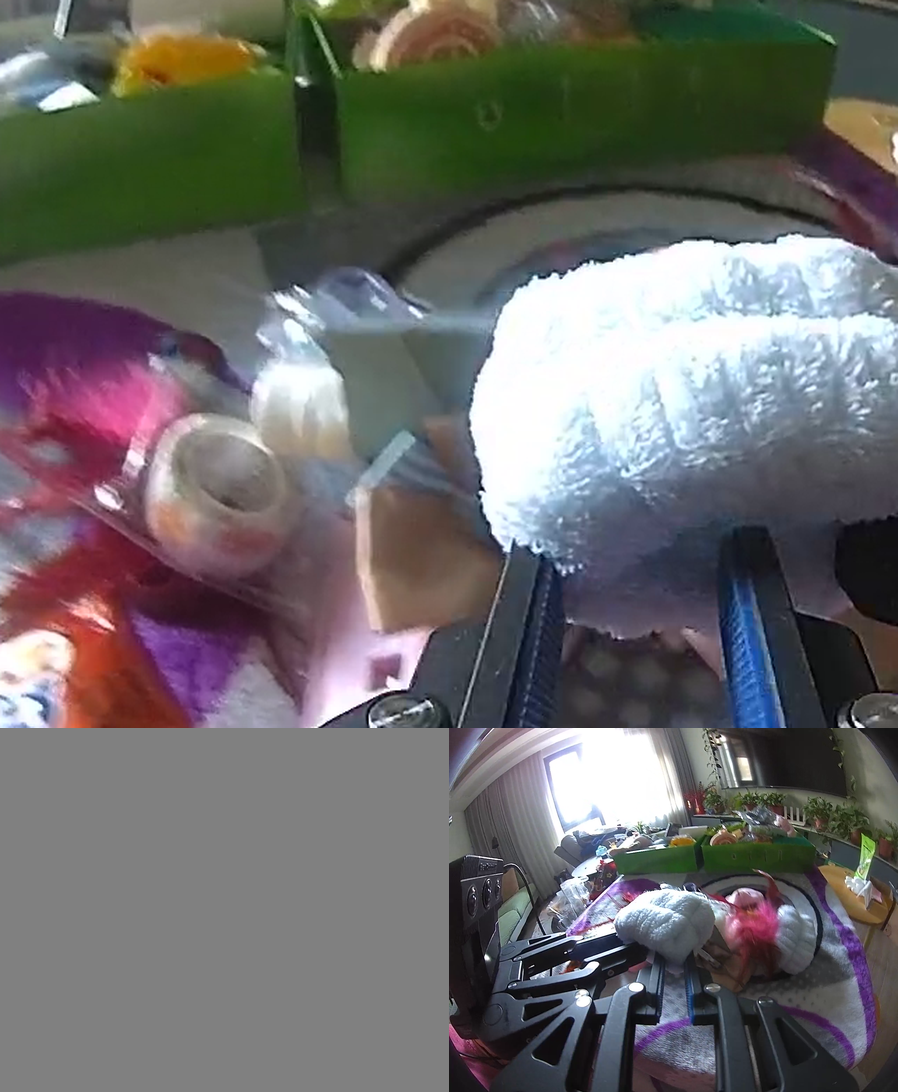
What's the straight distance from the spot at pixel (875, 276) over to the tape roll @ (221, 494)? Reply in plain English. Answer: From the spot at pixel (875, 276) to the tape roll @ (221, 494) it is 16.5 cm.
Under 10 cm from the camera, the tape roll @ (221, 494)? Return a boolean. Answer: false
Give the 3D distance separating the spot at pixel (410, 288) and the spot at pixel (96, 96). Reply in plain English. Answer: The spot at pixel (410, 288) and the spot at pixel (96, 96) are 20.6 cm apart.
